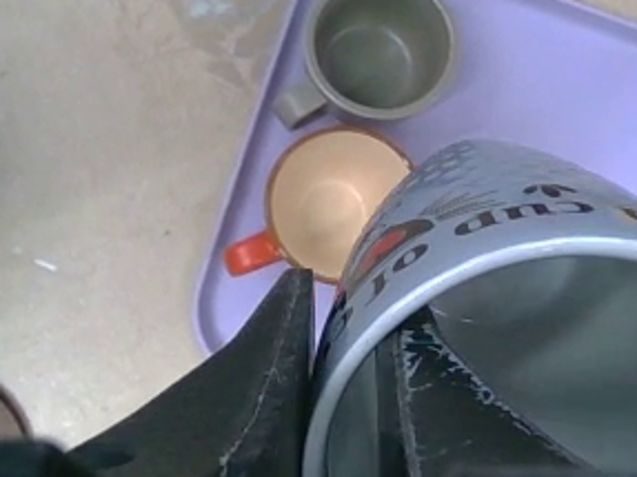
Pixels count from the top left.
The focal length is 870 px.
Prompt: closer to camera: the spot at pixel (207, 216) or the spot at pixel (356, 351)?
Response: spot at pixel (356, 351)

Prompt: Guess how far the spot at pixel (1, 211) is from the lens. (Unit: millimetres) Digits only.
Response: 396

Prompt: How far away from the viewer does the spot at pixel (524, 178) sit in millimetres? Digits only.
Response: 133

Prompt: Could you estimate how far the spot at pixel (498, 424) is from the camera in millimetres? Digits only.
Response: 84

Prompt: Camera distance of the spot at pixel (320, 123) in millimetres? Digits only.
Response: 398

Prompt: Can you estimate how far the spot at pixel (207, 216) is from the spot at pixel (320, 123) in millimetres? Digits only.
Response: 67

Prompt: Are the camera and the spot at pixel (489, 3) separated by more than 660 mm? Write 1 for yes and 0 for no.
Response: 0

